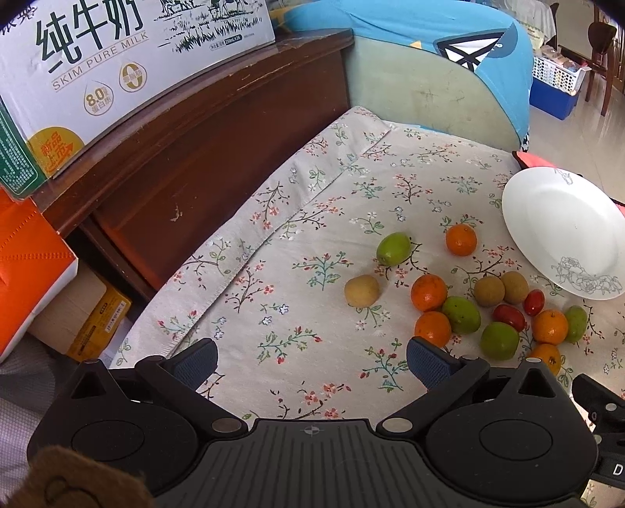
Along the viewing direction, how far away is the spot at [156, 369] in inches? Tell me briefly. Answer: The spot at [156, 369] sits about 3.3 inches away.
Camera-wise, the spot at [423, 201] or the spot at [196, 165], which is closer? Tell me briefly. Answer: Should be the spot at [196, 165].
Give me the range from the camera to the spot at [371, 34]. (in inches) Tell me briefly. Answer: It's about 13.8 inches away.
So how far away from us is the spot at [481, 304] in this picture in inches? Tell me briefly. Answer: 8.7 inches.
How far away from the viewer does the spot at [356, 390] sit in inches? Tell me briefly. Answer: 8.1 inches from the camera.
